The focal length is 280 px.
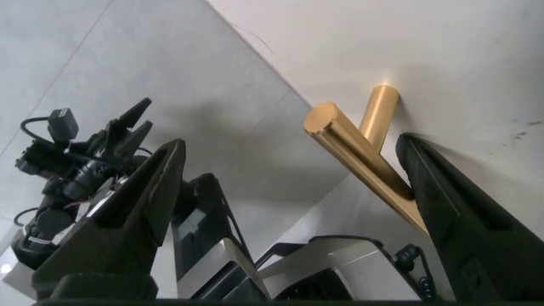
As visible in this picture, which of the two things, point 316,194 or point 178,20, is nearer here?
point 178,20

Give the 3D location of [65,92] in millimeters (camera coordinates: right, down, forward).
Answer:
(-469, -136, 628)

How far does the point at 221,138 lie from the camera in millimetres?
793

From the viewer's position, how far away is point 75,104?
65.1 cm

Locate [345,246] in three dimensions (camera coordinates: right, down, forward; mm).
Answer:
(198, 251, 735)

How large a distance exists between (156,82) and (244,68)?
8.36 inches

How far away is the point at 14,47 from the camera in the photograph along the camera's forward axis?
55.6 centimetres

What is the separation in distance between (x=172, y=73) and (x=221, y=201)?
32.3 centimetres

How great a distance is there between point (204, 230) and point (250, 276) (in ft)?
0.519

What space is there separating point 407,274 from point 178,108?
704mm

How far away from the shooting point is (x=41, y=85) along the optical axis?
604 mm

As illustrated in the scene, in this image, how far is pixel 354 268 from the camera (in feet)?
2.317

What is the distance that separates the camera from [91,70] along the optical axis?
61.6 centimetres

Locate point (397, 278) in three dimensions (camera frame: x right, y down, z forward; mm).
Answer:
(305, 305, 663)

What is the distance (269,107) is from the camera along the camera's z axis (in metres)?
0.754

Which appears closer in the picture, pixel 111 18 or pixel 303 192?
pixel 111 18

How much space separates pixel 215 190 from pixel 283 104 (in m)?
0.291

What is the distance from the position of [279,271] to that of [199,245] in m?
0.310

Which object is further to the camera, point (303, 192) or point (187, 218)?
point (303, 192)

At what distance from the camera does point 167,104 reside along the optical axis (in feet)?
2.309

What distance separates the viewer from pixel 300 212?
111.0 centimetres
